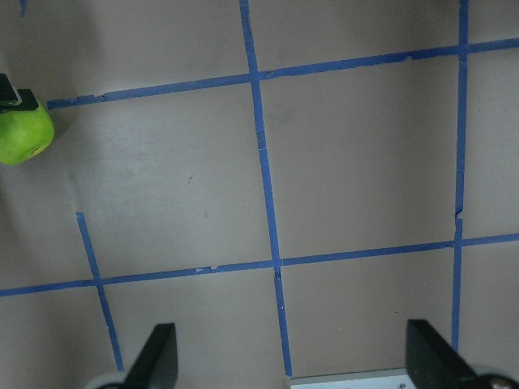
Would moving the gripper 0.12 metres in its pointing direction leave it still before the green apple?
yes

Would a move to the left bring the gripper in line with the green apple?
yes

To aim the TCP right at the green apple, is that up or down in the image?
up

